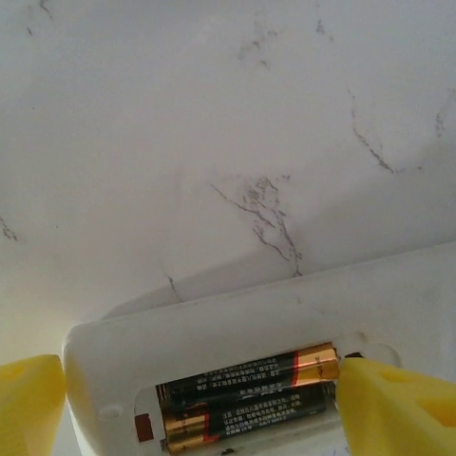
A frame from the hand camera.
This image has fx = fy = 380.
From one end to the other, the battery at (313, 365) is roughly 1.8 in.
